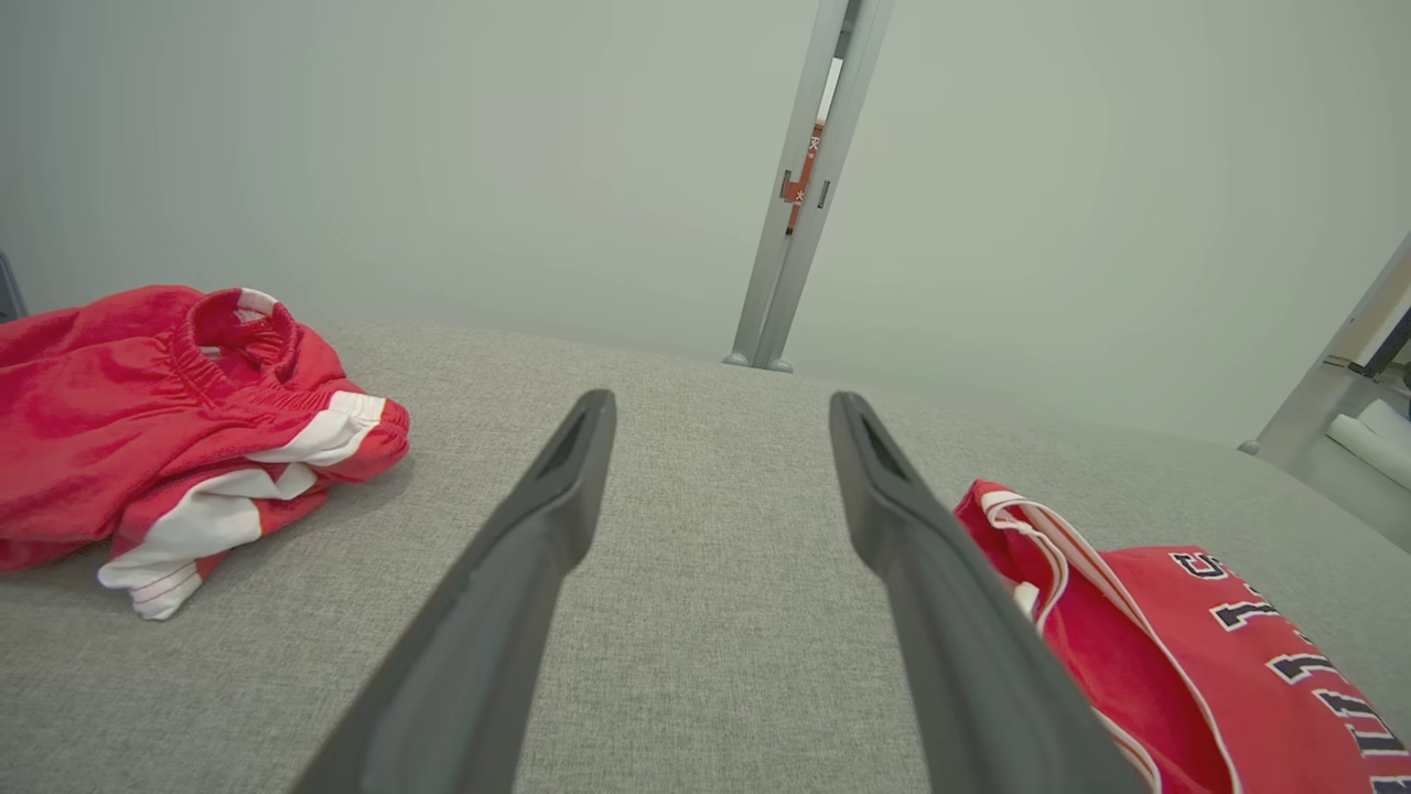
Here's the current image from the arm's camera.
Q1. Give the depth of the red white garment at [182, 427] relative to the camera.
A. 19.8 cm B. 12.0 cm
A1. A. 19.8 cm

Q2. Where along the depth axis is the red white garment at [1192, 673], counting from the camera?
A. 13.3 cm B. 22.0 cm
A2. B. 22.0 cm

